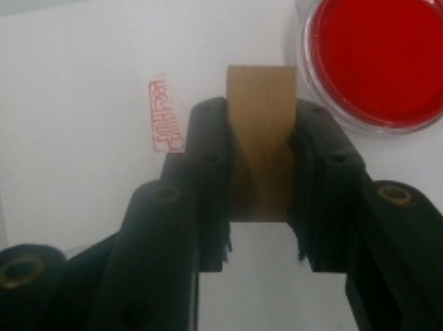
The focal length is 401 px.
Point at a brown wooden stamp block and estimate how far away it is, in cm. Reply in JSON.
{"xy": [260, 122], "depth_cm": 9.1}
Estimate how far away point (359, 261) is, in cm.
7.3
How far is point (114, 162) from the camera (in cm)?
17.2
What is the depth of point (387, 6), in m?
0.19
